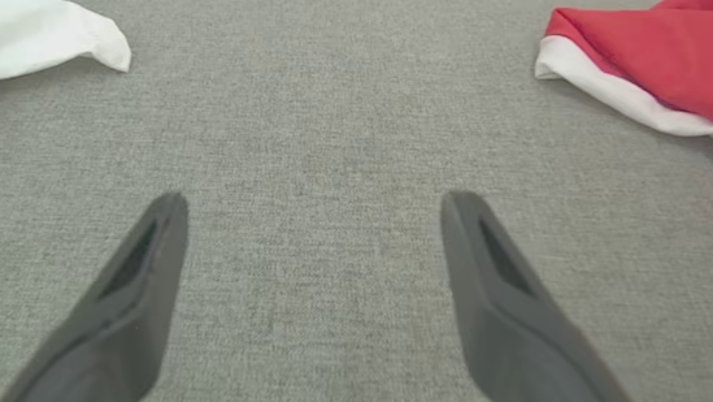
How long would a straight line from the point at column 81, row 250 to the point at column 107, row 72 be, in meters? Roughly 0.106 m
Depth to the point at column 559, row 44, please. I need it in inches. Roughly 11.5 in
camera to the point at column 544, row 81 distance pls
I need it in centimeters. Roughly 30.1 cm
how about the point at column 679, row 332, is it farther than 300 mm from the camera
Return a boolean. False
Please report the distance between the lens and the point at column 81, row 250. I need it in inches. Roughly 7.9 in
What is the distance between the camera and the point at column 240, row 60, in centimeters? Roughly 29.1 cm
